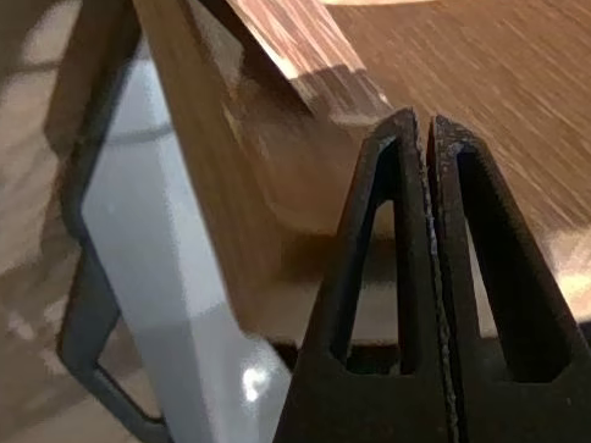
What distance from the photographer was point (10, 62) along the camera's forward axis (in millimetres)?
684

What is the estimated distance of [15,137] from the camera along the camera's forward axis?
72.4 centimetres

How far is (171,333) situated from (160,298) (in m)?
0.032

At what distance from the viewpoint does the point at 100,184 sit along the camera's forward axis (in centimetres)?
50.0

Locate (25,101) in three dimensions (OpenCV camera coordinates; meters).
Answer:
(-0.234, -0.105, 0.707)

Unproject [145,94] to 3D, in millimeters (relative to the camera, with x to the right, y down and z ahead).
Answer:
(-87, -75, 472)

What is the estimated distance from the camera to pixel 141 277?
0.544 m

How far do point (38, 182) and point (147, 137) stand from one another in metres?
0.305

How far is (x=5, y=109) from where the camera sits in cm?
70.6

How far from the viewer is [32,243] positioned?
0.792m

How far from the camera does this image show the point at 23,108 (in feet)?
2.331

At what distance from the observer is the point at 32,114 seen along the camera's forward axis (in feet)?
2.347

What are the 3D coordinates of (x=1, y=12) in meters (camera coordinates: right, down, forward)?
(-0.239, -0.172, 0.659)

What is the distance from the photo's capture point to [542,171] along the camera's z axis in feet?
0.586

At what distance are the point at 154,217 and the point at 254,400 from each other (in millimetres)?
180
